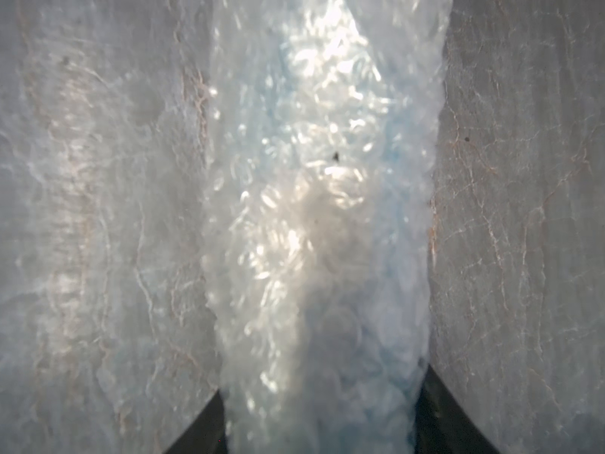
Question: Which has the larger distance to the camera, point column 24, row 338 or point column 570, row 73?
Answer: point column 570, row 73

